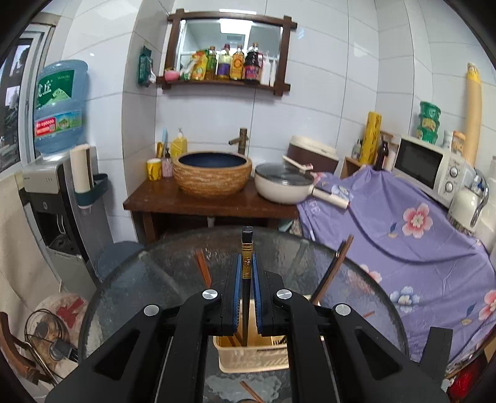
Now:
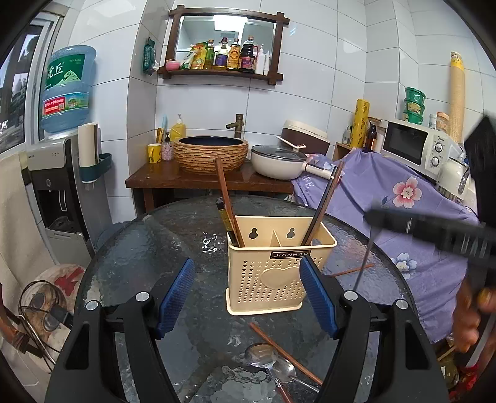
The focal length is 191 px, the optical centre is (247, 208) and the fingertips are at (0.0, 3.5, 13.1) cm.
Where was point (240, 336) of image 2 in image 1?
[230, 391]
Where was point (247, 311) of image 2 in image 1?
[238, 369]
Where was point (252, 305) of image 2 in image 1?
[244, 363]
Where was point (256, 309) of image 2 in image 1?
[248, 367]
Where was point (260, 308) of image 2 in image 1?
[252, 366]
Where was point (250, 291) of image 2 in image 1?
[242, 353]
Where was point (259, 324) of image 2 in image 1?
[249, 382]
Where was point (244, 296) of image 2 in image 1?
[235, 356]
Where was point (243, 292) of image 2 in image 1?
[235, 354]
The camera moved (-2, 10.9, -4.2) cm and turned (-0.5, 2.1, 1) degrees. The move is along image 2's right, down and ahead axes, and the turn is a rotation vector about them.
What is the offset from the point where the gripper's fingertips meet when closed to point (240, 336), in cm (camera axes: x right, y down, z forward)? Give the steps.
In image 1: (230, 391)
Lens distortion: too large to triangulate
Depth ≈ 25.1 cm
Right of the camera ≈ -1.1 cm
Down from the camera ≈ 20.2 cm
From the fingertips = (right, down, depth) - fingertips = (-1.1, 20.2, 25.1) - (0.0, 3.5, 13.1) = (-1.1, 16.7, 12.0) cm
Between the fingers? no
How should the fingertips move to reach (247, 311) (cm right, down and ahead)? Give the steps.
In image 1: (238, 369)
Lens distortion: too large to triangulate
Depth ≈ 28.7 cm
Right of the camera ≈ 0.0 cm
Down from the camera ≈ 17.2 cm
From the fingertips = (right, down, depth) - fingertips = (0.0, 17.2, 28.7) - (0.0, 3.5, 13.1) = (0.0, 13.7, 15.6) cm
Between the fingers? no
